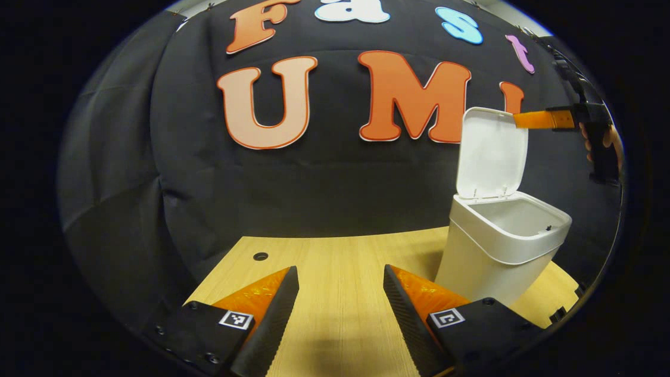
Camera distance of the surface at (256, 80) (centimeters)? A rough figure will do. Approximately 42 cm.
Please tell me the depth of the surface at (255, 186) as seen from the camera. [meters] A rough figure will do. Approximately 0.55 m.
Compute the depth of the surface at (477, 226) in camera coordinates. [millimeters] Approximately 211 mm.
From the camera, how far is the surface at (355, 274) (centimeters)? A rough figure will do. Approximately 45 cm.
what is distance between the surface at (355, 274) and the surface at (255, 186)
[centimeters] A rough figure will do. Approximately 41 cm.
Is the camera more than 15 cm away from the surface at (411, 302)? Nope.
